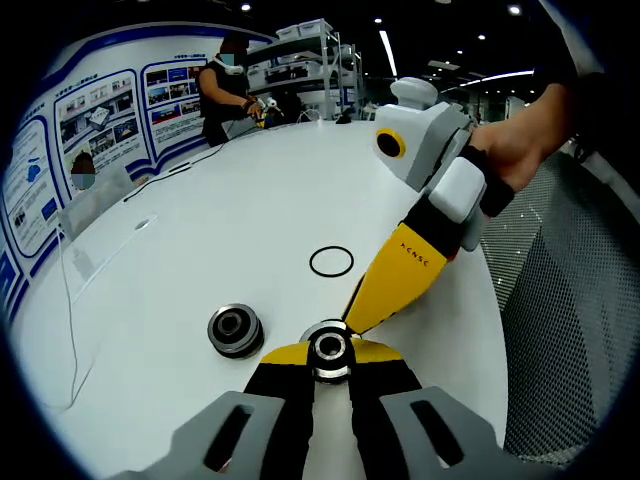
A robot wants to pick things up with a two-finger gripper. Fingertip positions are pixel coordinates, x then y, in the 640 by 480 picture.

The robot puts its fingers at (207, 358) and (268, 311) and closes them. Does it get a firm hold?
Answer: Yes

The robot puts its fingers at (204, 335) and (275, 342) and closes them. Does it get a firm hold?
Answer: Yes

